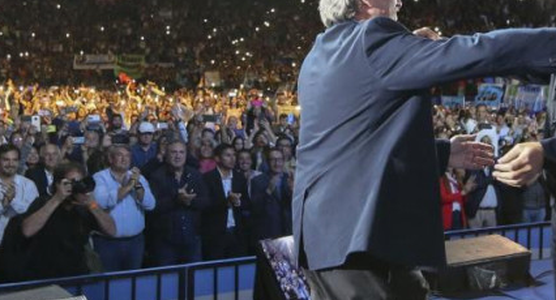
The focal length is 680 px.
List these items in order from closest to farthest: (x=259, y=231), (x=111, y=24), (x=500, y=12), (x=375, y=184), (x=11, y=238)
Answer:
(x=375, y=184)
(x=11, y=238)
(x=259, y=231)
(x=500, y=12)
(x=111, y=24)

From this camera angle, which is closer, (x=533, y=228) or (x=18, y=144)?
(x=533, y=228)

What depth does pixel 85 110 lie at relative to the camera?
15.4 metres

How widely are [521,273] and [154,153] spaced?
4.66 meters

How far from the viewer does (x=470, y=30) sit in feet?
80.1

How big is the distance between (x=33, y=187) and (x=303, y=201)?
4.05m

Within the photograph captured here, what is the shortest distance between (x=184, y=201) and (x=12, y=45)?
21899 mm

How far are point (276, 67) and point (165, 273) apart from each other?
22.3m

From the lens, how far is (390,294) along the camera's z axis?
178 cm

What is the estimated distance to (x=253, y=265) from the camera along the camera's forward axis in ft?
18.4

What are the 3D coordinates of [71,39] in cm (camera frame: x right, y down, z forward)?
(-844, -450, 2731)

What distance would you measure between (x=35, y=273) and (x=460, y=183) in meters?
4.77

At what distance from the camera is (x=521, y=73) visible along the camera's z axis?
167 centimetres

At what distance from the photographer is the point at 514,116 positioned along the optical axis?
45.2 feet

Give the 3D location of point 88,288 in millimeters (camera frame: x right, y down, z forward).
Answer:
(-1334, 973, 4811)

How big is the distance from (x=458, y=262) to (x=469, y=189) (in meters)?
2.55

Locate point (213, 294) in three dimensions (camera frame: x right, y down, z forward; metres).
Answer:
(-0.49, 1.09, 5.20)

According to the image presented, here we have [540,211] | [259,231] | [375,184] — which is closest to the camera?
[375,184]

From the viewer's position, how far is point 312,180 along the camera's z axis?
1896mm

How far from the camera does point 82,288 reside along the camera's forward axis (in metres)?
4.79

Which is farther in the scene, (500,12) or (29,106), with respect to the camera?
(500,12)

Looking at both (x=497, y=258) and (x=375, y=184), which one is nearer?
(x=375, y=184)

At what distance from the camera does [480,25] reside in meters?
23.7
